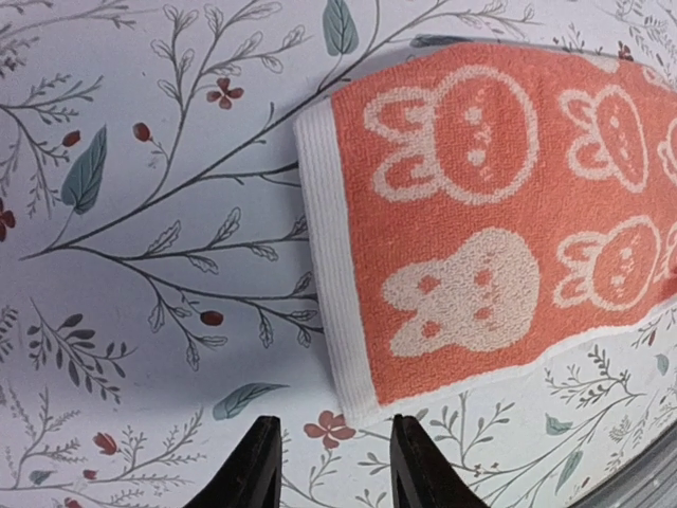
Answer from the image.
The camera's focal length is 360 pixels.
Ranking the point at <505, 473> and the point at <271, 119> by depth, the farther comes out as the point at <505, 473>.
From the lens, the point at <526, 414> is about 15cm away.
The camera is separated from the point at <170, 242> by 12cm.
